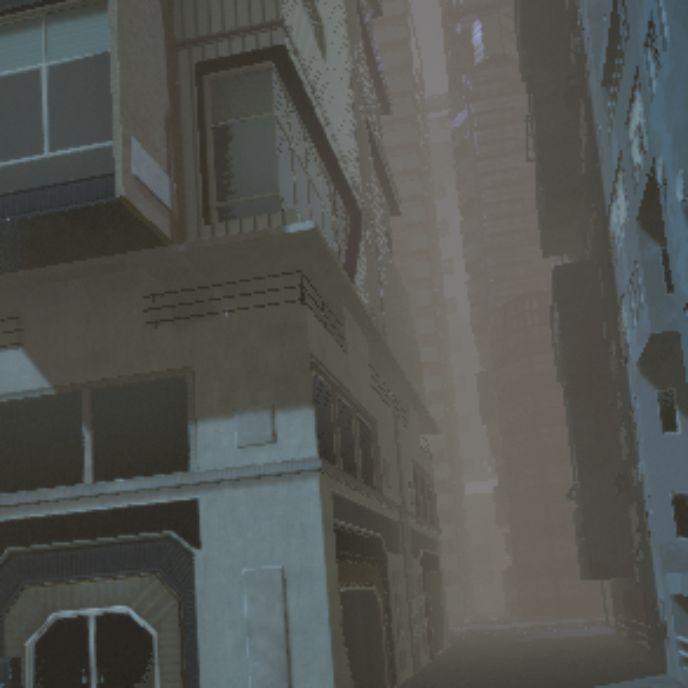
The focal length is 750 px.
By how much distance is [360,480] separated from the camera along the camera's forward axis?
22654mm

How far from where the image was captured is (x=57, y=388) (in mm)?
20003

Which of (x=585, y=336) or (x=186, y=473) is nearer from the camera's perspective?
(x=186, y=473)

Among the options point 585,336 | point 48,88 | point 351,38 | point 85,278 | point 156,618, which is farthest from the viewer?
point 351,38

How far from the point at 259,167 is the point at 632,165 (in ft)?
31.7

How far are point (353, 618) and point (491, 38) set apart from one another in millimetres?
67790

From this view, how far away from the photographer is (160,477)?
18448mm

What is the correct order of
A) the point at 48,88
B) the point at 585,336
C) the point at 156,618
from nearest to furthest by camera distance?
1. the point at 156,618
2. the point at 48,88
3. the point at 585,336

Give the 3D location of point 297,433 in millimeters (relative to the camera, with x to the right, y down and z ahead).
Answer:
(-1094, 2255, 18053)

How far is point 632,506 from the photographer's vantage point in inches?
972

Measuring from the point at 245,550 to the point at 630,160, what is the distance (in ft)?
45.3

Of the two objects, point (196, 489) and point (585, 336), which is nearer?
point (196, 489)

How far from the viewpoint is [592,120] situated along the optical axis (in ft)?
85.9

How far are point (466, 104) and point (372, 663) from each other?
65442mm

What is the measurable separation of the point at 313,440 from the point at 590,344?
47.4 ft

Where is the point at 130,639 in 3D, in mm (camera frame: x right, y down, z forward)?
(-5174, 7219, 17546)

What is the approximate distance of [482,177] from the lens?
72613mm

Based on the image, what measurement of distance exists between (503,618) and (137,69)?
5932cm

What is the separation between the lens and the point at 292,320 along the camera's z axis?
18987mm

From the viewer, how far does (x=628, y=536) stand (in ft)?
83.8

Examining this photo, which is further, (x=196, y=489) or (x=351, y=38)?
(x=351, y=38)

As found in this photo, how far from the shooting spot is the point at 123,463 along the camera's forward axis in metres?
19.1

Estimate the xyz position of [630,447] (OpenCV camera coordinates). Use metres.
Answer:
(9.33, 3.43, 23.62)
